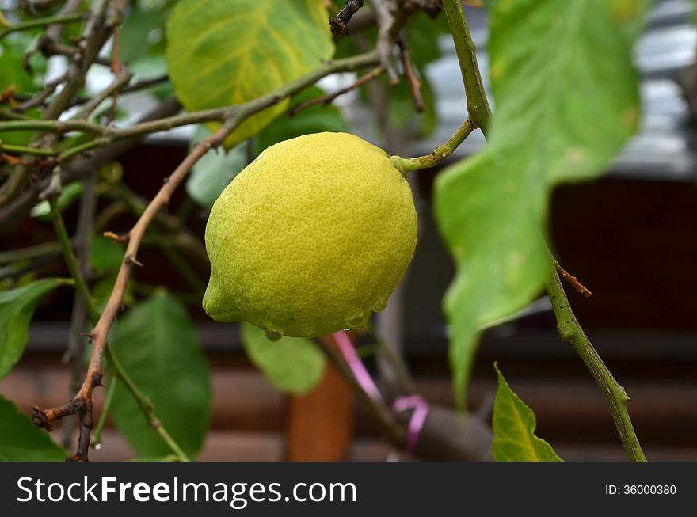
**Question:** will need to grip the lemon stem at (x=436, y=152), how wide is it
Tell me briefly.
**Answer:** To grasp the lemon stem at (x=436, y=152), the gripper must open about 0.5 cm.

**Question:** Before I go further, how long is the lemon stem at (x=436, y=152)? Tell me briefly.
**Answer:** The physical length of the lemon stem at (x=436, y=152) comes to roughly 3.3 cm.

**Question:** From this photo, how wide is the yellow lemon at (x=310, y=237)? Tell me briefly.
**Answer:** In reality, the yellow lemon at (x=310, y=237) is 7.1 cm wide.

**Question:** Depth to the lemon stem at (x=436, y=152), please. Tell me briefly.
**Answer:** From where the picture was taken, the lemon stem at (x=436, y=152) is about 43.2 cm away.

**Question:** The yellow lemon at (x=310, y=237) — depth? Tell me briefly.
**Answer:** In this image, the depth of the yellow lemon at (x=310, y=237) is roughly 41.7 cm.

